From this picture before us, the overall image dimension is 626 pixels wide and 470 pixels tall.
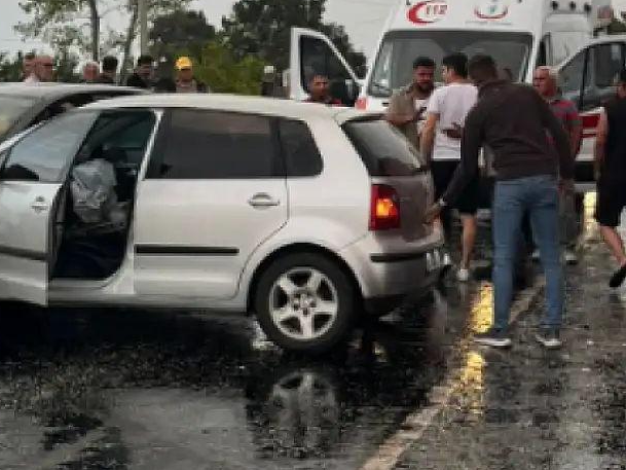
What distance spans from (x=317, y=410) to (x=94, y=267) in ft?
7.89

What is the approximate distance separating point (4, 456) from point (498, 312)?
3.81 metres

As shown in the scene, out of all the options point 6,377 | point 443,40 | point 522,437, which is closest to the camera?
point 522,437

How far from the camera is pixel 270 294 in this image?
10446 mm

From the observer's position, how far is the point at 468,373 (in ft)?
32.5

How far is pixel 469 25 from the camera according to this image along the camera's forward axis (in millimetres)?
20320

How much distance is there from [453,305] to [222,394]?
3.71 m

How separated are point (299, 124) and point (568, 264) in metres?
5.44

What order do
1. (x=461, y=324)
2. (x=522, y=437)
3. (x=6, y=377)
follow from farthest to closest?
(x=461, y=324)
(x=6, y=377)
(x=522, y=437)

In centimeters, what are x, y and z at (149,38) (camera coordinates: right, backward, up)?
(-647, -6769, 781)

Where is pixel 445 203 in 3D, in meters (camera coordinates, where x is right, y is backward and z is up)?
(0.97, -12.23, 0.23)

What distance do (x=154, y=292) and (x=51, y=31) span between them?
58179 millimetres

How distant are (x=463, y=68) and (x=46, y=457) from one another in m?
8.22

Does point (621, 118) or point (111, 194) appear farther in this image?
point (621, 118)

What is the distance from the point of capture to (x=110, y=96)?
45.6 ft

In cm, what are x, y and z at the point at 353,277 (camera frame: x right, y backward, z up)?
(25, -1038, -26)

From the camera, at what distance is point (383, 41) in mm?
20534

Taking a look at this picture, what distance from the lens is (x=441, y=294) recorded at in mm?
13312

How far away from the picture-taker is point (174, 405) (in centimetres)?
909

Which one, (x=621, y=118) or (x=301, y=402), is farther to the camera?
(x=621, y=118)

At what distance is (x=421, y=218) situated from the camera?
35.9ft

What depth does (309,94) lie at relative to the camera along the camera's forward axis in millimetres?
19067

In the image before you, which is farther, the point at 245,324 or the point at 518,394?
the point at 245,324
